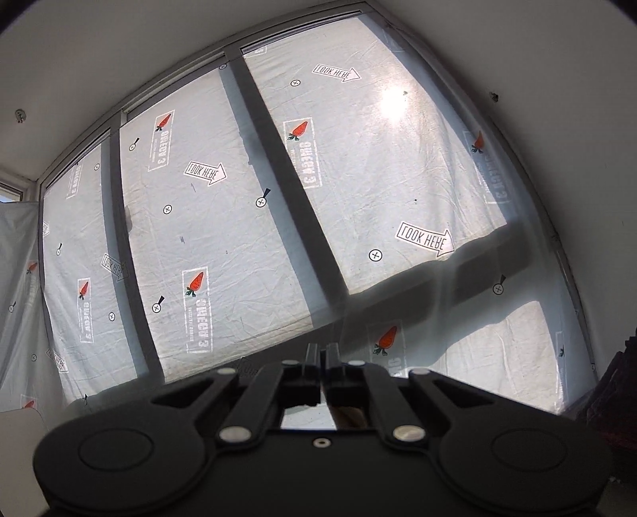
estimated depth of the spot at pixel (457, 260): 63.2 cm.
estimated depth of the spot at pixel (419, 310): 62.8 cm.
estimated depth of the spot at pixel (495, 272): 61.8 cm.
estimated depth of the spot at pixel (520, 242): 61.5 cm.
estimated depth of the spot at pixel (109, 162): 82.0 cm.
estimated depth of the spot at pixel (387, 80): 73.1 cm.
